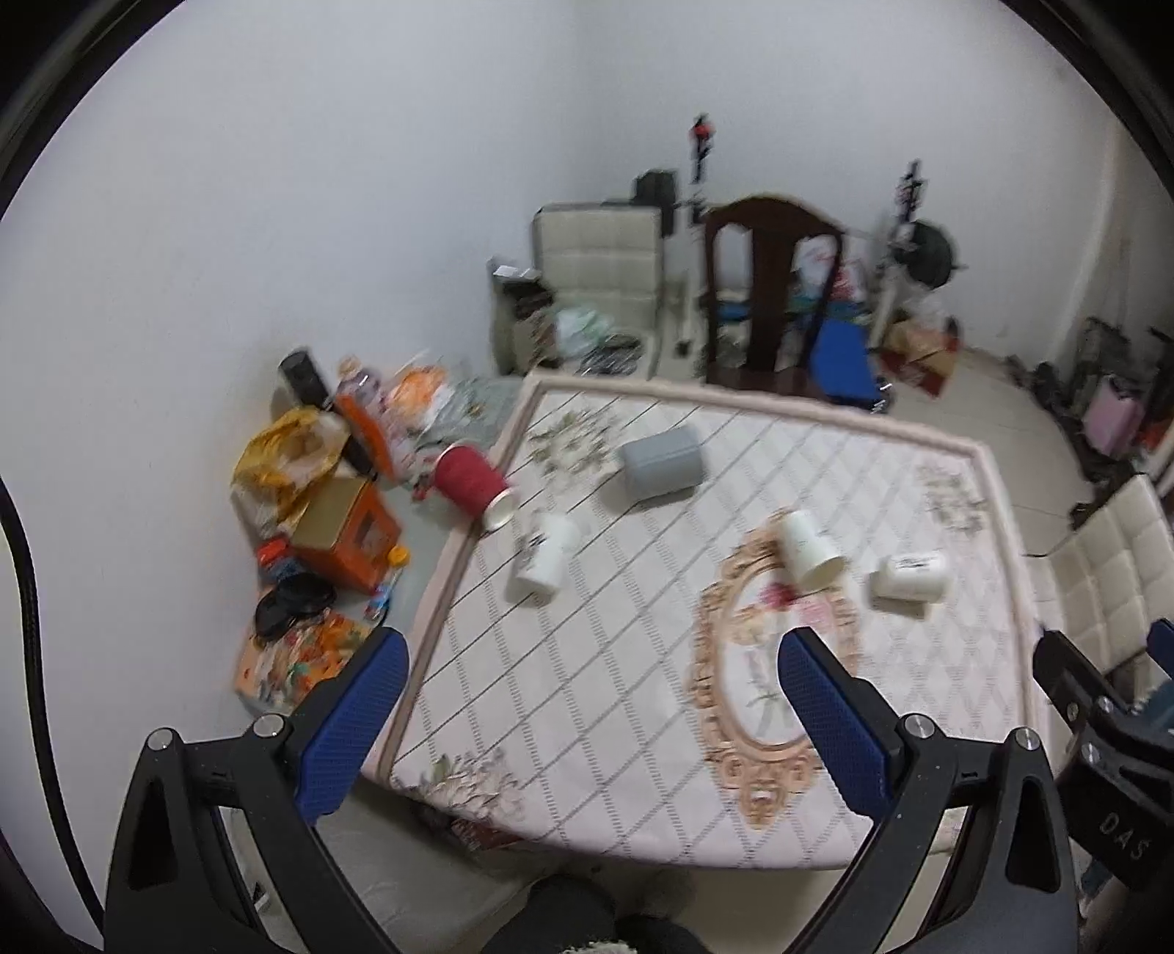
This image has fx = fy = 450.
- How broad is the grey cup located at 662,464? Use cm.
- approximately 10.7 cm
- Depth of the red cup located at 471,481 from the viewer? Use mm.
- approximately 589 mm
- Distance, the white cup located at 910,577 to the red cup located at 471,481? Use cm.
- approximately 59.0 cm
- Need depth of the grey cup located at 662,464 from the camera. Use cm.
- approximately 57.7 cm
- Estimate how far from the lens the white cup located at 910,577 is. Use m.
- approximately 0.456 m
